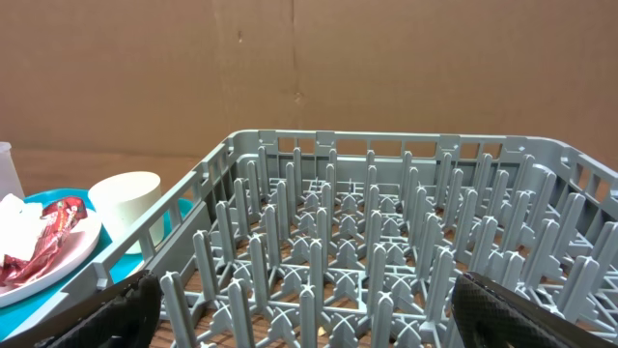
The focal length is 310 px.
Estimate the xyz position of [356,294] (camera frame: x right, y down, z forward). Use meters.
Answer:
(0.049, 0.119, 0.306)

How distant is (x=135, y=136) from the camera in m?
0.69

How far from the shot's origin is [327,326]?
0.920ft

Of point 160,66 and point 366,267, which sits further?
point 160,66

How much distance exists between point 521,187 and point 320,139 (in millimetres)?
305

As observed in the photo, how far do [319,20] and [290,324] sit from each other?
1.521 feet

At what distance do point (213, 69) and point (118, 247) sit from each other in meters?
0.43

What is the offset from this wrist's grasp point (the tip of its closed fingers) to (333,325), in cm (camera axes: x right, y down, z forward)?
(2.4, 10.0, 18.1)

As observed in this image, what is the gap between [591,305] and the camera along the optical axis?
0.28m

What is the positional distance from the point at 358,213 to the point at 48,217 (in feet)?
1.30

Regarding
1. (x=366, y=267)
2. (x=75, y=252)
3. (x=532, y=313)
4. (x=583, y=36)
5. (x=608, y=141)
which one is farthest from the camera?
(x=608, y=141)

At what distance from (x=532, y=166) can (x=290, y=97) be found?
1.326 feet

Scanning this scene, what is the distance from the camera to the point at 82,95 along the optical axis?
0.67 meters

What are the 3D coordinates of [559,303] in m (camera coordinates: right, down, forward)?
(0.224, 0.115, 0.274)

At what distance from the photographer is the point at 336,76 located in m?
0.56

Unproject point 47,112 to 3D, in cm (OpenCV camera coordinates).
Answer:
(-59.2, -13.8, 71.0)

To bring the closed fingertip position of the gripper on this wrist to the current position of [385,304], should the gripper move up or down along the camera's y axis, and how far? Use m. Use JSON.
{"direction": "down", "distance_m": 0.054}

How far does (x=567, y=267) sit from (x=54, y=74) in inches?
37.07

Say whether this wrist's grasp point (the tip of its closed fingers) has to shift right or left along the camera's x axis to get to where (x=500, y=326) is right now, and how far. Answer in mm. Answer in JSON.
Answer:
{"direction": "right", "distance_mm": 46}

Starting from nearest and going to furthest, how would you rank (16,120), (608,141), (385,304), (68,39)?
(385,304)
(608,141)
(68,39)
(16,120)

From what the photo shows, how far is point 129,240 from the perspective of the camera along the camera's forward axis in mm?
266

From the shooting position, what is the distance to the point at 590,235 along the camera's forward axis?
34.3 cm

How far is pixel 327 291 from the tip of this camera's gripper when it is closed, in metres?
0.25

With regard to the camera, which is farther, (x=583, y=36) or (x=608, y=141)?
(x=608, y=141)

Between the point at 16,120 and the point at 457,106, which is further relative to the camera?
the point at 16,120

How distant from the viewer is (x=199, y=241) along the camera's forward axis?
292 mm

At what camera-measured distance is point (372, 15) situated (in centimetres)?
50.6
